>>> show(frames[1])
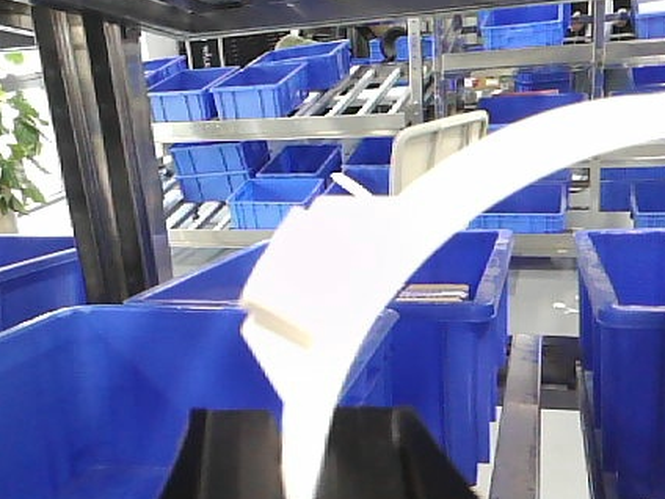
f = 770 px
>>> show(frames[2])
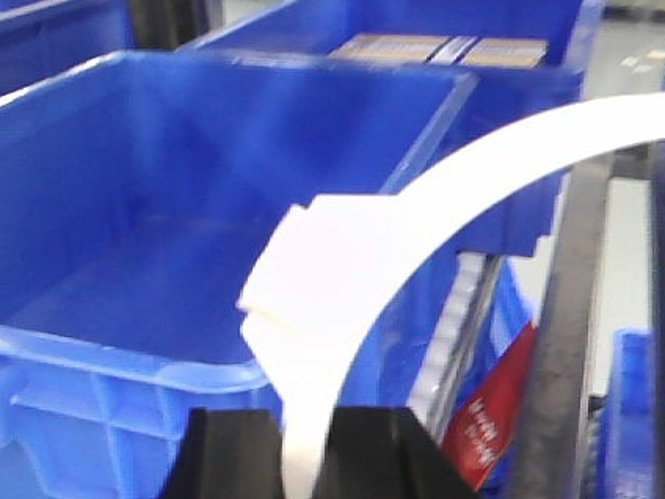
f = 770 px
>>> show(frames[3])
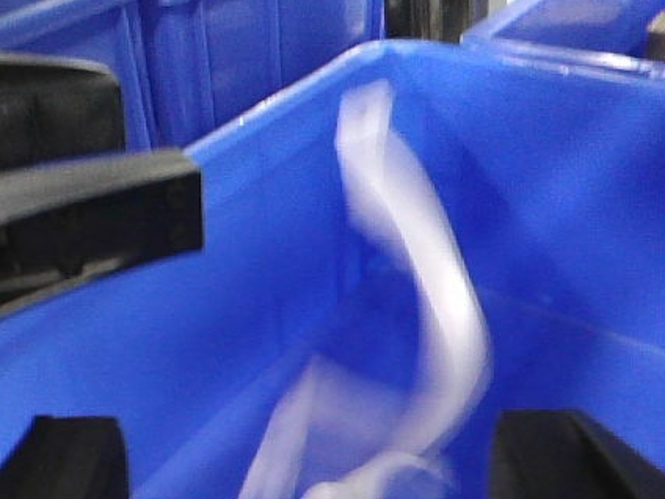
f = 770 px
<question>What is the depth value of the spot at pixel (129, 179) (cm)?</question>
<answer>17.5</answer>
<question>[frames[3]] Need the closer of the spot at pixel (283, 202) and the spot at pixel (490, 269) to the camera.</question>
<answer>spot at pixel (283, 202)</answer>
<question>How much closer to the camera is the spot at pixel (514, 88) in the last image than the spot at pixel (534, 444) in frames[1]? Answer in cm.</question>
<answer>27.2</answer>
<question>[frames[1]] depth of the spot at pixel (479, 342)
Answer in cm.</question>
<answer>66.2</answer>
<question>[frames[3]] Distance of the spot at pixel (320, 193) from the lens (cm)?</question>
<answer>45.9</answer>
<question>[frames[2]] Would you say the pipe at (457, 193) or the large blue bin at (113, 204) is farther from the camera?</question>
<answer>large blue bin</answer>
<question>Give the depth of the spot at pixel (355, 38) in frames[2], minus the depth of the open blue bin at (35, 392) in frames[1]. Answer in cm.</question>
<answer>38.5</answer>
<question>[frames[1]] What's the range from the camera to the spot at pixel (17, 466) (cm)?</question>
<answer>62.7</answer>
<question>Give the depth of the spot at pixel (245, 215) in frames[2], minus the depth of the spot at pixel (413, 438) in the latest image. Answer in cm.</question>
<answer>28.9</answer>
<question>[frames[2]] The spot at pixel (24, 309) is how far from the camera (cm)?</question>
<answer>58.7</answer>
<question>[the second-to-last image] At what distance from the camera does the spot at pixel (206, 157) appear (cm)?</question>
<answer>69.7</answer>
